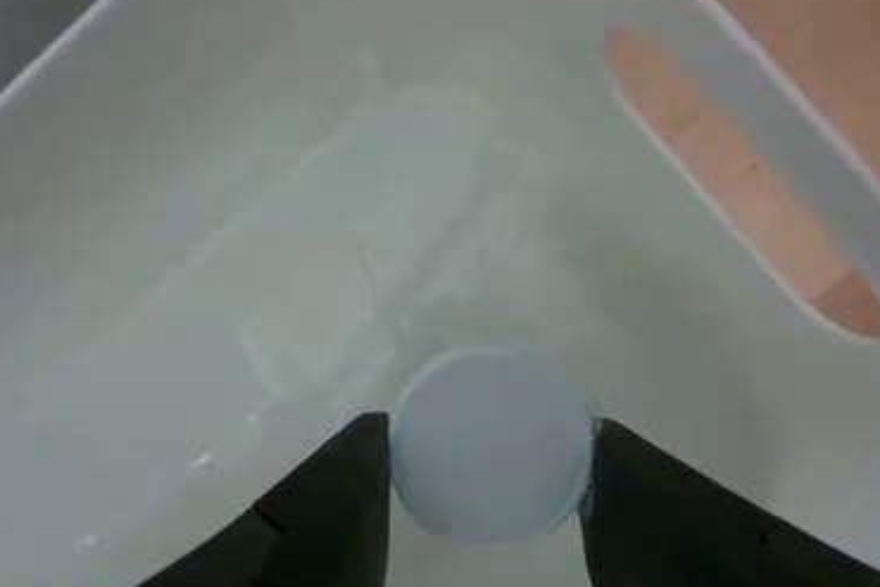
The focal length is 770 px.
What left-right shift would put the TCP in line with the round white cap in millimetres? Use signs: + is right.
-2
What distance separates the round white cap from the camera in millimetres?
98
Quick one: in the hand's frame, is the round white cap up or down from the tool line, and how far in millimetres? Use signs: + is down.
-8
